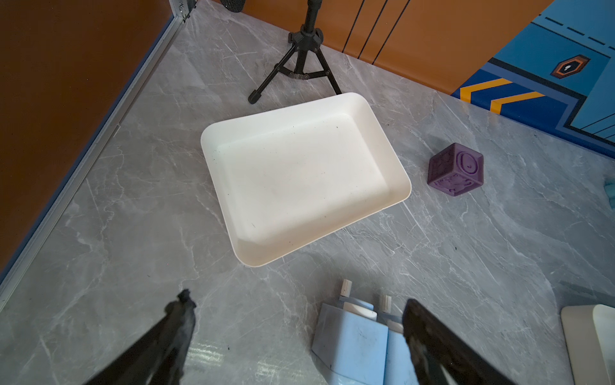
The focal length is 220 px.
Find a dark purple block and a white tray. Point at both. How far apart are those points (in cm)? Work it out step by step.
Dark purple block: pixel (455, 166), depth ≈ 34.3 cm
White tray: pixel (306, 169), depth ≈ 34.4 cm
Difference across the image ≈ 23.9 cm
Depth difference = 34.4 - 34.3 = 0.1 cm
Distance = √(difference across the image² + depth difference²) = √(23.9² + 0.1²) = 23.9 cm
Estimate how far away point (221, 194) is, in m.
0.281
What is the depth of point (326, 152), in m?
0.362
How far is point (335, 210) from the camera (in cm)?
33.1
